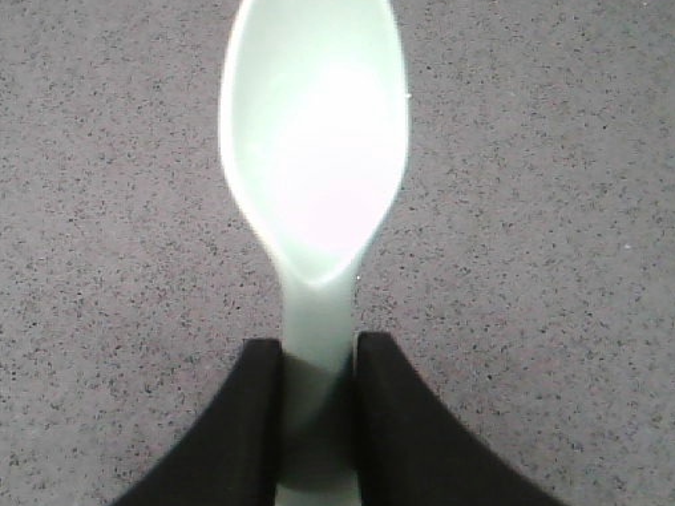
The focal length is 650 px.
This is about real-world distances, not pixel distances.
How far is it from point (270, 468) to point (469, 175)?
38.5cm

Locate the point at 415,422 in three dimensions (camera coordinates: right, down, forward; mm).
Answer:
(10, 22, 89)

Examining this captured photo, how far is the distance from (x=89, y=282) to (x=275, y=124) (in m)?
0.30

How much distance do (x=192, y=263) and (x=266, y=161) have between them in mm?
289

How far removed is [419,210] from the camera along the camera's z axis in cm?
44.5

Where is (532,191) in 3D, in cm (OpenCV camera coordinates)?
(13.4, -4.2, 45.6)

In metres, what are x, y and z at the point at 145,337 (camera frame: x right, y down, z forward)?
(-0.116, 0.052, 0.400)

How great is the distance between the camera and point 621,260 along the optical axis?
17.39 inches

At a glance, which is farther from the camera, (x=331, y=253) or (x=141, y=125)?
(x=141, y=125)

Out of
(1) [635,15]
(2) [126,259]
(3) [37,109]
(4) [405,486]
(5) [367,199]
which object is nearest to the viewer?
(4) [405,486]

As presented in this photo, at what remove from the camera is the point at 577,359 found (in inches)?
16.36

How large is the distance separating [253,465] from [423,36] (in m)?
0.47

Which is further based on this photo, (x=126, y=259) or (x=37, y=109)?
(x=37, y=109)

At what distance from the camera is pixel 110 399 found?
38.6 cm

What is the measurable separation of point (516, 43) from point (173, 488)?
0.49 meters

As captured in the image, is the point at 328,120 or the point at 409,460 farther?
the point at 328,120

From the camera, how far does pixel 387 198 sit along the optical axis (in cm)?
13.9

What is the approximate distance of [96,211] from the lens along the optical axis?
1.403ft

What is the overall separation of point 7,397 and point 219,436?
0.35 m

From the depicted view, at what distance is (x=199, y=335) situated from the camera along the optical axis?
403 mm

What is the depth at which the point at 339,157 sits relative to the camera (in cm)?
14.4

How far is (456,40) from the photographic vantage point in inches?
19.71

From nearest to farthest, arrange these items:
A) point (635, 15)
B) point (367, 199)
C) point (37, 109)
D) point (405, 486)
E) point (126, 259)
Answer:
point (405, 486)
point (367, 199)
point (126, 259)
point (37, 109)
point (635, 15)
